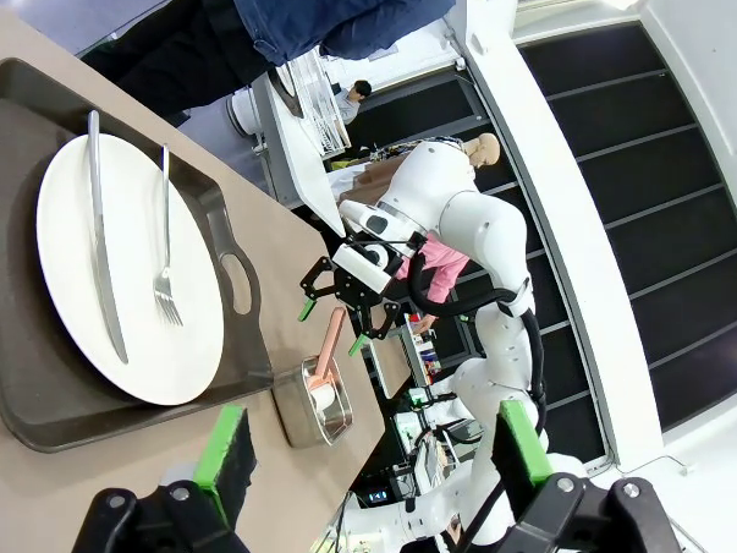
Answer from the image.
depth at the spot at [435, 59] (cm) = 483
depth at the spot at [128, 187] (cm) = 38
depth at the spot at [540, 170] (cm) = 456
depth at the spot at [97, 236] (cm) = 32
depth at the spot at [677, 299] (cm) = 408
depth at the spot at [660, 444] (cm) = 387
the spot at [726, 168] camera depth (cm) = 398
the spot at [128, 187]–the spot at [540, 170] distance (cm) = 481
